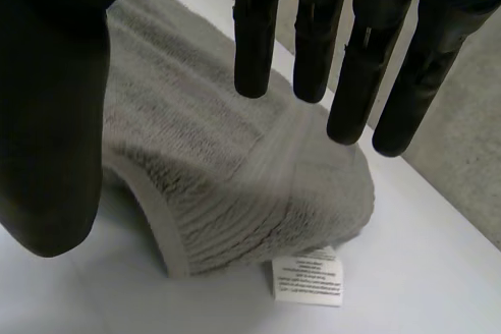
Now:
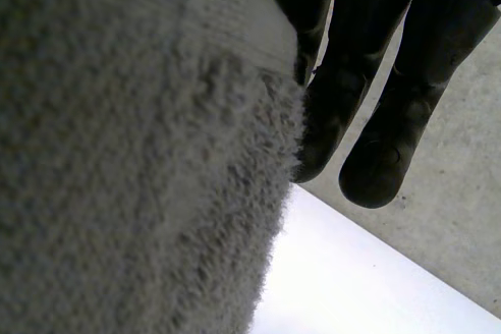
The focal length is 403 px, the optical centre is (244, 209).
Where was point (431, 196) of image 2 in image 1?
out of view
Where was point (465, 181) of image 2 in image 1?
out of view
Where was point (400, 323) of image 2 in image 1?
out of view
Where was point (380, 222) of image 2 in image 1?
out of view
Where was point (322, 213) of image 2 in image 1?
[434, 200]
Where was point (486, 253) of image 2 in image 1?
out of view
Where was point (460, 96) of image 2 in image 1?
out of view
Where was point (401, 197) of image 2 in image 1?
out of view
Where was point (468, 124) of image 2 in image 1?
out of view
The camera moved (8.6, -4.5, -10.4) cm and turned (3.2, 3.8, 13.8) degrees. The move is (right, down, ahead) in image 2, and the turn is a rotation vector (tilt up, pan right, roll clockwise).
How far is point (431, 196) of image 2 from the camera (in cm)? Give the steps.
Match in image 1: out of view, so can't triangulate
Depth by eye ~ 60.0 cm
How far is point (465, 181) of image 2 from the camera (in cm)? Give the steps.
Match in image 1: out of view, so can't triangulate
Depth by eye ~ 57.1 cm
